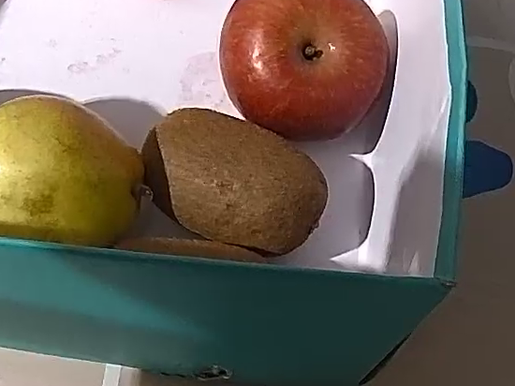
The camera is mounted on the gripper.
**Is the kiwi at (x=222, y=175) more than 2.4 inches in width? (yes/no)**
no

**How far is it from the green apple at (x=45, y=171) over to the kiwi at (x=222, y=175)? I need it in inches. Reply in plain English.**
The Euclidean distance from the green apple at (x=45, y=171) to the kiwi at (x=222, y=175) measures 2.4 inches.

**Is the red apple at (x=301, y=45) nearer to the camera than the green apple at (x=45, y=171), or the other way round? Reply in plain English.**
Looking at the green apple at (x=45, y=171) and the red apple at (x=301, y=45), what sits nearer the lens is the green apple.

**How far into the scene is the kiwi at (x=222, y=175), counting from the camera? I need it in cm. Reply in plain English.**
The camera is separated from the kiwi at (x=222, y=175) by 23.5 centimetres.

